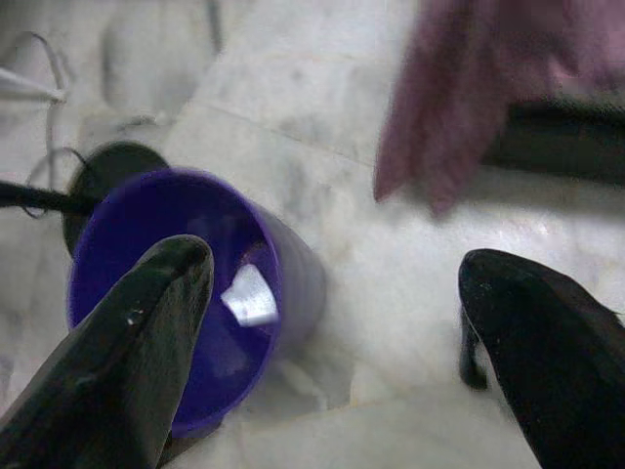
point (x=31, y=49) camera range (m) = 1.077
viewer distance to point (x=329, y=82) (m) = 0.707
point (x=70, y=291) observed depth (m) = 0.460
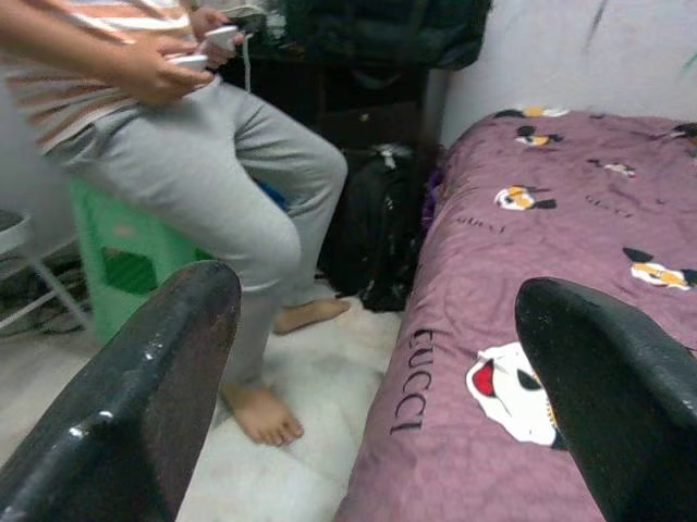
point (x=448, y=53) camera range (m) = 1.035
viewer distance to point (x=124, y=79) (m) = 0.662
point (x=366, y=383) observed depth (m) = 1.068
